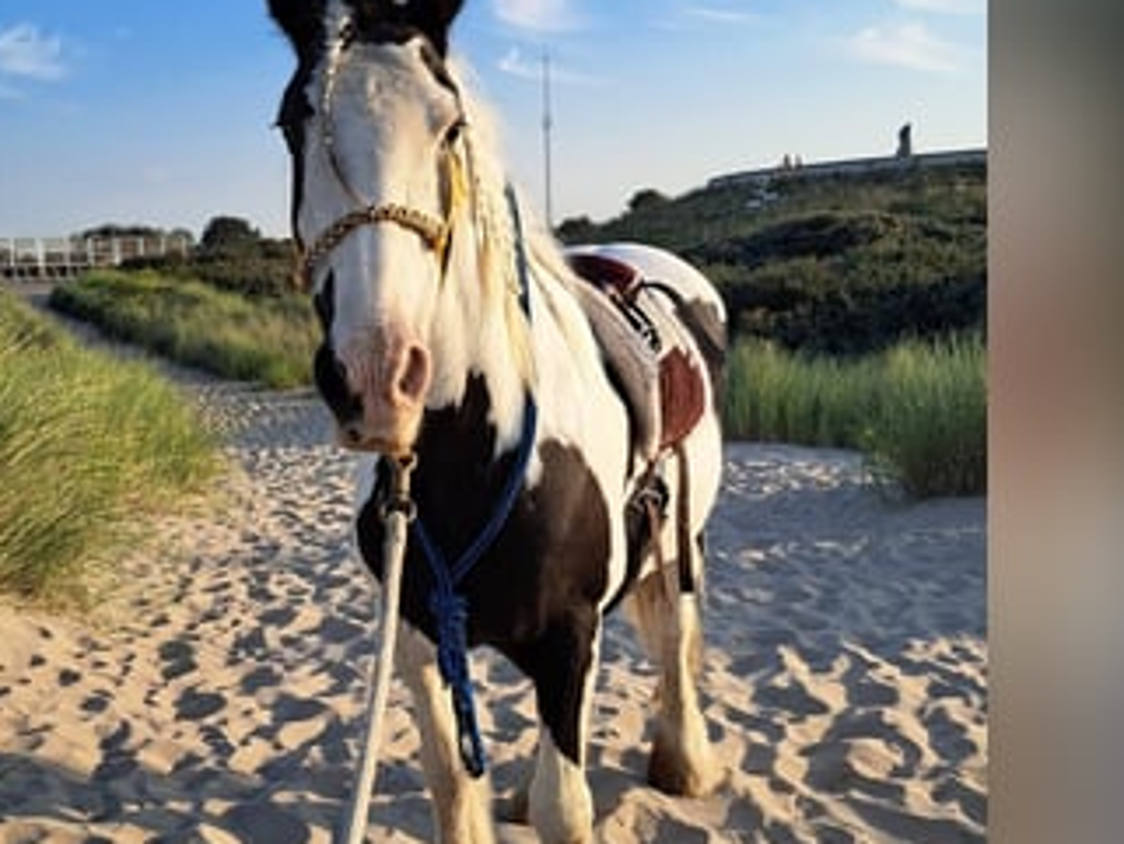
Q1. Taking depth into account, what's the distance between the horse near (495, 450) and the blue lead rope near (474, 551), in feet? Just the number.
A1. 0.5

